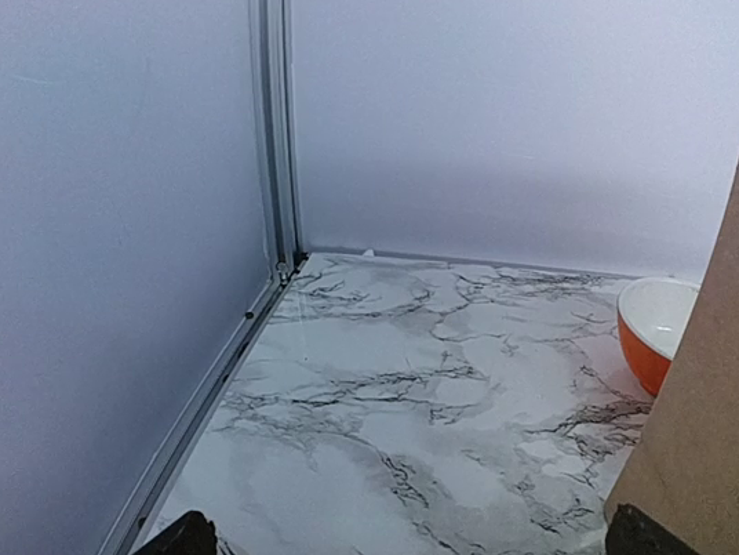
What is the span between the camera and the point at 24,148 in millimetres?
182

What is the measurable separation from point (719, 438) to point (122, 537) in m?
0.316

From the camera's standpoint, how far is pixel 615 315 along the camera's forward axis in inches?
14.47

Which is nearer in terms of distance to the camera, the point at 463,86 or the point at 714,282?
the point at 714,282

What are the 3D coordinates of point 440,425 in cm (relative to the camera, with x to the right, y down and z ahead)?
(4.3, 9.1, 27.2)

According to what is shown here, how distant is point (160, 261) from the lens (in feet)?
1.018

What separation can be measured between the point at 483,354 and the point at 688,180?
30.0 centimetres

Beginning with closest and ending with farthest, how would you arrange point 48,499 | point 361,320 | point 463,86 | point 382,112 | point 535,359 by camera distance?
point 48,499 → point 535,359 → point 361,320 → point 463,86 → point 382,112

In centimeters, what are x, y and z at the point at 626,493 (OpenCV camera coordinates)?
(12.4, 10.5, 18.5)

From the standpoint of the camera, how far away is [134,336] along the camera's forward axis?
11.11 inches

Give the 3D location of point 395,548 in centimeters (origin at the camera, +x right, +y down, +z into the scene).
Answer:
(1.1, 13.2, 20.1)

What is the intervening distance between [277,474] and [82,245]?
17.2cm

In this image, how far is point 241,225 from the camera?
0.426m

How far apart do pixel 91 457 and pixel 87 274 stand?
0.110 meters

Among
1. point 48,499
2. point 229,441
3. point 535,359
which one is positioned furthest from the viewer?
point 535,359

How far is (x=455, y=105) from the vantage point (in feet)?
1.387

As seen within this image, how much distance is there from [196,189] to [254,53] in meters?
0.162

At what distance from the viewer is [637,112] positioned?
38.1cm

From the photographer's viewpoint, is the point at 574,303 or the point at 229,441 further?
the point at 574,303

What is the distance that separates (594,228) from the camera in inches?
17.61

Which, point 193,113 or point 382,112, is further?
point 382,112

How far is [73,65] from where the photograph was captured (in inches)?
8.04

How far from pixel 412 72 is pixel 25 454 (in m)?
0.428
